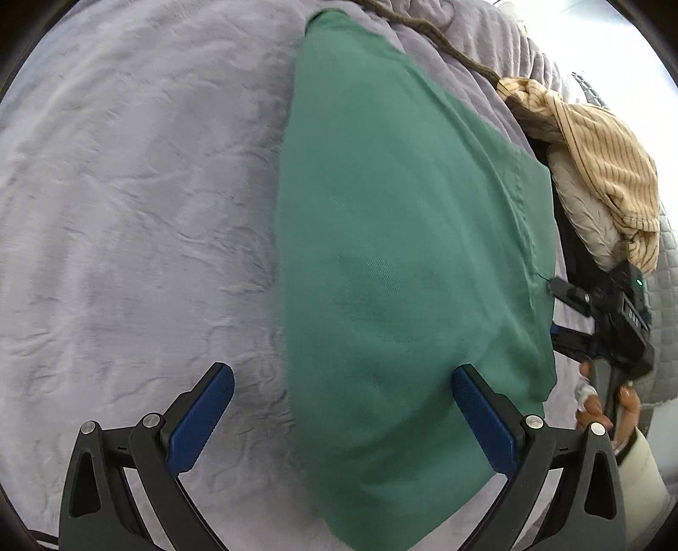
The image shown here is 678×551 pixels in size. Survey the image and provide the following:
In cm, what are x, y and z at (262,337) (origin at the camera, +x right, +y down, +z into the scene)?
(-3.5, 2.3, 11.5)

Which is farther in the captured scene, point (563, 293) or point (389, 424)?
point (563, 293)

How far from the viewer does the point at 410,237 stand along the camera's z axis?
116 millimetres

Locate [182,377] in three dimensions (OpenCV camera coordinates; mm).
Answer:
(-69, 39, 95)

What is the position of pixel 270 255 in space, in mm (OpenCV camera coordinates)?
(-32, -15, 121)

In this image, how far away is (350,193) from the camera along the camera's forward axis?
0.369 ft

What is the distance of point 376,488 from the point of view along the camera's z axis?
113 millimetres

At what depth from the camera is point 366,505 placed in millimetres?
112

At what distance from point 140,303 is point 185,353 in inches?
1.19

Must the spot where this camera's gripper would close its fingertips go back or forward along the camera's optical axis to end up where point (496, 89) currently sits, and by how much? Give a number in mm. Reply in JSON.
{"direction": "forward", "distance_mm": 234}

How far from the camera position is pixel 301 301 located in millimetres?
111

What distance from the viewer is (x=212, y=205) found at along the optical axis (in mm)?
107

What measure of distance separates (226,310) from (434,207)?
111mm

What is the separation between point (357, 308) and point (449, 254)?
54mm

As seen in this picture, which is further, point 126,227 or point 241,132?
point 241,132

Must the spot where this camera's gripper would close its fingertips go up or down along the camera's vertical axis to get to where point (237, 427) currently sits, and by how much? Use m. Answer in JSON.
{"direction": "down", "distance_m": 0.031}

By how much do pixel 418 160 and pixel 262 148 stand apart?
8.3cm

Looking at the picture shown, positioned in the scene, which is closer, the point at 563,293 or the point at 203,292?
the point at 203,292

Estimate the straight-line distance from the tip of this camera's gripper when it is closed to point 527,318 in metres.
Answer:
0.14

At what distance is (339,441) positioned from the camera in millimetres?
110

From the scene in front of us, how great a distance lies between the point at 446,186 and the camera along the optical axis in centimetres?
13.0

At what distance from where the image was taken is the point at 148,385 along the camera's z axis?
0.09 m

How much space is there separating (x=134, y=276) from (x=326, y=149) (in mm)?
105

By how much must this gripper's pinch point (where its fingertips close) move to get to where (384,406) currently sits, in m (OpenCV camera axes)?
(0.021, 0.020, -0.019)

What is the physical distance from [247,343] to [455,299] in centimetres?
10.1
